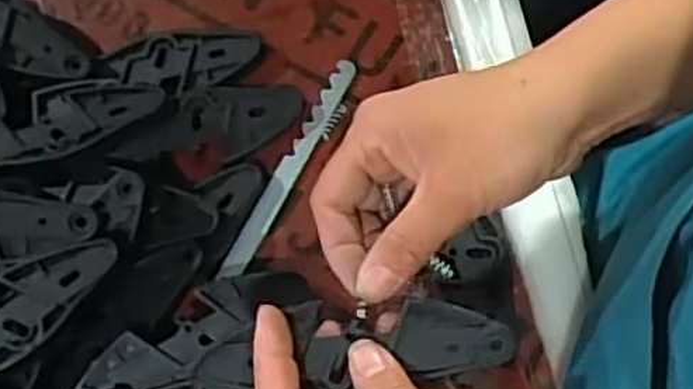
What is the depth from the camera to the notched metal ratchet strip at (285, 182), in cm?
45.9
